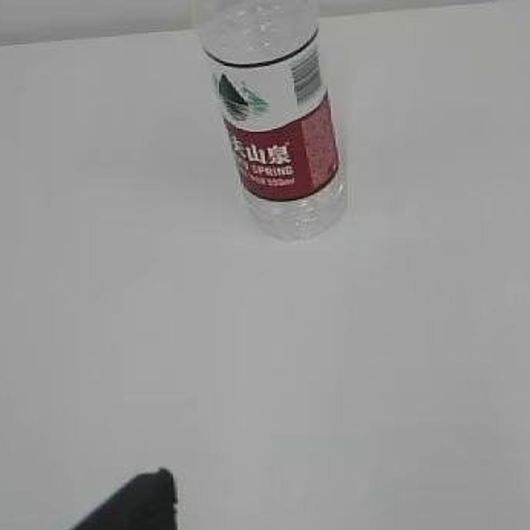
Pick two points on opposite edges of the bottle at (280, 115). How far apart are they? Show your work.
Real span ≈ 5.7 cm
Opposite edges: (224, 124), (332, 107)
Span in the image = √((332 − 224)² + (124 − 107)²) = 109 px
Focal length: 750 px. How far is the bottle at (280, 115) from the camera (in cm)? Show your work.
Depth = focal length × real span ÷ span in the image = 750 × 5.7 ÷ 109 = 39.2 cm
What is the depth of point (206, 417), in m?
0.371
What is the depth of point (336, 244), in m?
0.434
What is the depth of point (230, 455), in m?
0.358
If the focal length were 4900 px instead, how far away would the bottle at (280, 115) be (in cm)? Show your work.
Depth = focal length × real span ÷ span in the image = 4900 × 5.7 ÷ 109 = 256.2 cm
